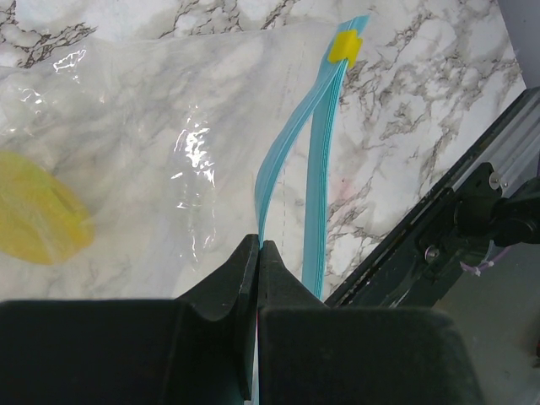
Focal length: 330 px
Operator: How far is the yellow slider at (344, 46) away from pixel (458, 294) in centimetres?
Robot: 52.0 centimeters
Operator: If I drew a straight line from pixel (303, 321) to pixel (503, 45), how long would it be in centimetres?
Robot: 69.1 centimeters
Operator: Depth of the yellow slider at (344, 46) from the viewer in centimetres?
Robot: 13.3 centimeters
Operator: In three-dimensional space, how far apart are pixel (470, 239) and pixel (443, 324) in centimetres?
Robot: 55.1 centimeters
Operator: Depth ordering question: pixel (458, 294) in front of pixel (443, 324) relative to the camera? Return a boolean.
Robot: false
